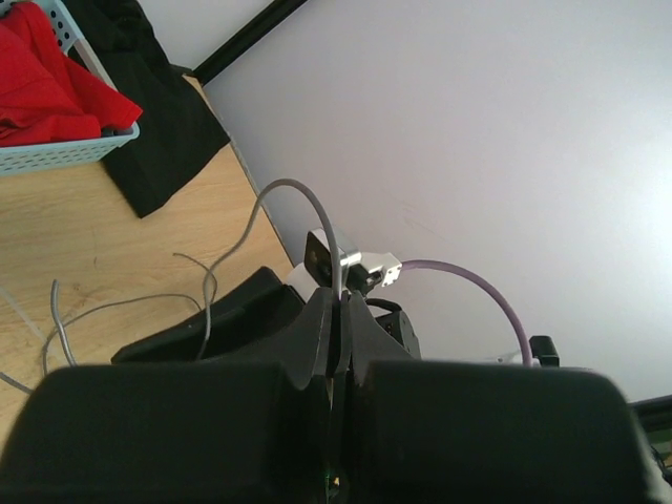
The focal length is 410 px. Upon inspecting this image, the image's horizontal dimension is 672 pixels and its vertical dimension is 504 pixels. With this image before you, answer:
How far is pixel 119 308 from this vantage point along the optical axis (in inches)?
20.26

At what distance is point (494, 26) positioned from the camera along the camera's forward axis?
71.9cm

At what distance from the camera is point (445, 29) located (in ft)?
2.450

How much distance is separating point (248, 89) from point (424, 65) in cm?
38.9

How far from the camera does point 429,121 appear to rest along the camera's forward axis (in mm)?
792

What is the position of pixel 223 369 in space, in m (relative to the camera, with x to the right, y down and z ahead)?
(-0.009, 0.010, 0.034)

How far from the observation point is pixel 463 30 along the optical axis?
2.418 feet

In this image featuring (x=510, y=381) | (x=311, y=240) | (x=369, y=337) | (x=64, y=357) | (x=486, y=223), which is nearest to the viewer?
(x=510, y=381)

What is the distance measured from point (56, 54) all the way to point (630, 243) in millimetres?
930

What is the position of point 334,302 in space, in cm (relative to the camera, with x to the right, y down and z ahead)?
(-0.1, 1.5, 12.7)

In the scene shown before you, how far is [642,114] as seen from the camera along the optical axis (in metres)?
0.671

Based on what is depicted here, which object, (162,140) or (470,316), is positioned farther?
(470,316)

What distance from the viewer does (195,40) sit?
0.824 m

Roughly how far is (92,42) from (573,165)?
78.8 cm

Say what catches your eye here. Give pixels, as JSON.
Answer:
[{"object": "grey wire", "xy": [280, 183]}]

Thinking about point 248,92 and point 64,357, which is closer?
point 64,357

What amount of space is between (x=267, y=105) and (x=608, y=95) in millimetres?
651

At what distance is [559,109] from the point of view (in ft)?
2.336
